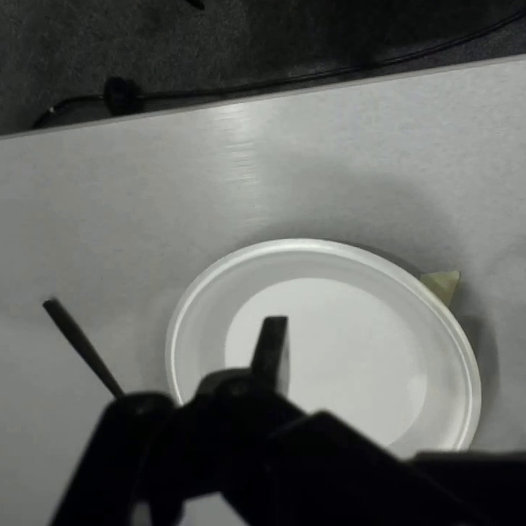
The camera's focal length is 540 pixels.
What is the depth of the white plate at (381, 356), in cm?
37.6
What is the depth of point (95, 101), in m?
1.11
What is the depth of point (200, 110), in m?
0.35
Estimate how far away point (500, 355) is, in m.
0.37
